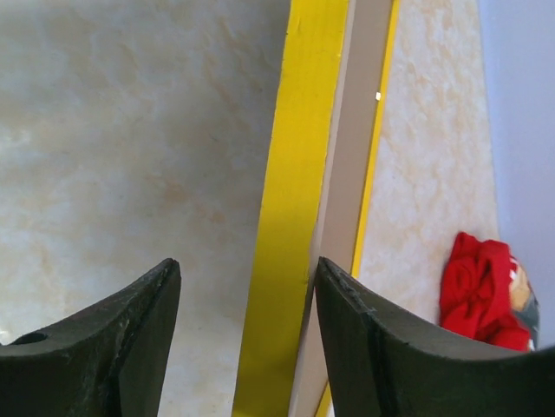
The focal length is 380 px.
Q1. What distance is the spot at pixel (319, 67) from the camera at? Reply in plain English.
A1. Along the camera's viewing axis, the spot at pixel (319, 67) is 4.8 in out.

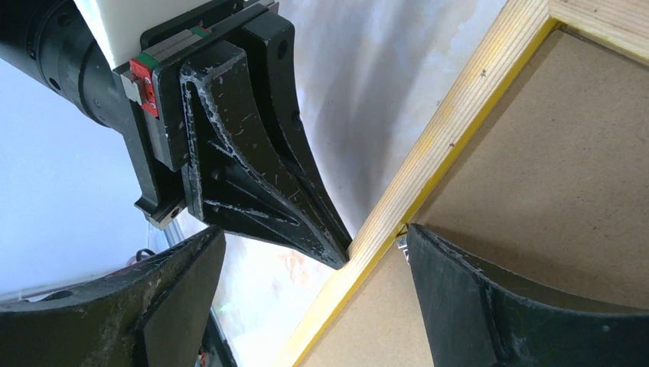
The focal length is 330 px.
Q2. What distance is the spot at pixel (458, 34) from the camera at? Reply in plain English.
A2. Along the camera's viewing axis, the spot at pixel (458, 34) is 5.3 in out.

